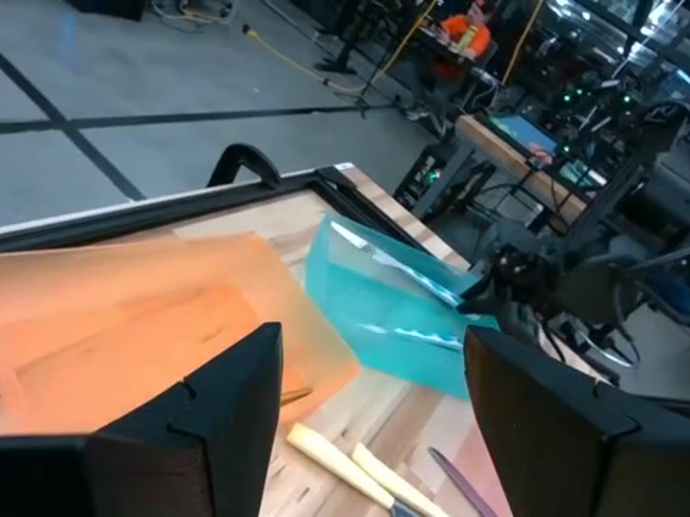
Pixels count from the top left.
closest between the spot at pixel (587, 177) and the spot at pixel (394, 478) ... the spot at pixel (394, 478)
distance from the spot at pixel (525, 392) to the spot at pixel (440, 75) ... 4.67 m
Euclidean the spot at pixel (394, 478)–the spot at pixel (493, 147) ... 1.67 m
